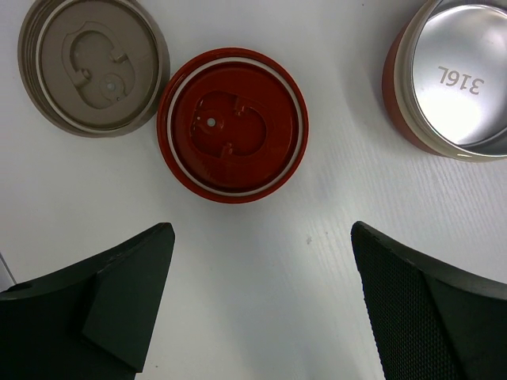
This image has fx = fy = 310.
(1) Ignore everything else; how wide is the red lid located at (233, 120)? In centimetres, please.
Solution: 11.8
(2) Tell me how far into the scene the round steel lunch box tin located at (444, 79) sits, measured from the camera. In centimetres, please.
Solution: 22.7
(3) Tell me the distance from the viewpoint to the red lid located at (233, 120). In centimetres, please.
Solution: 24.8
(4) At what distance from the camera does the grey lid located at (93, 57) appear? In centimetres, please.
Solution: 24.9
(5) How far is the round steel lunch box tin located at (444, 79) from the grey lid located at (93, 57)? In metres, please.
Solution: 0.274
